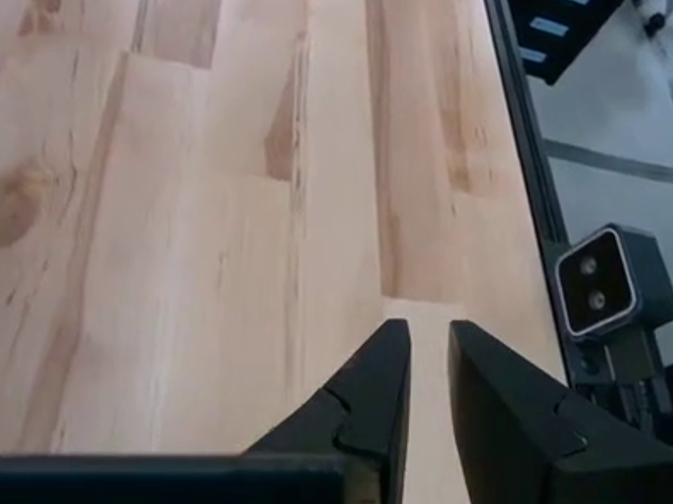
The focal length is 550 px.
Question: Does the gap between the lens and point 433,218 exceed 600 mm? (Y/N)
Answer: N

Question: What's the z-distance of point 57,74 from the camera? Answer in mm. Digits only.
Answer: 269

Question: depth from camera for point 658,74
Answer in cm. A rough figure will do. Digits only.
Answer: 218

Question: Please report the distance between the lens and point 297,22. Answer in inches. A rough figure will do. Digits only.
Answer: 13

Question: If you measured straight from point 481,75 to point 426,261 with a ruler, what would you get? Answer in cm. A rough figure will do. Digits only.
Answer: 16

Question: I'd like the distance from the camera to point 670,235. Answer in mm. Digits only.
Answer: 1697

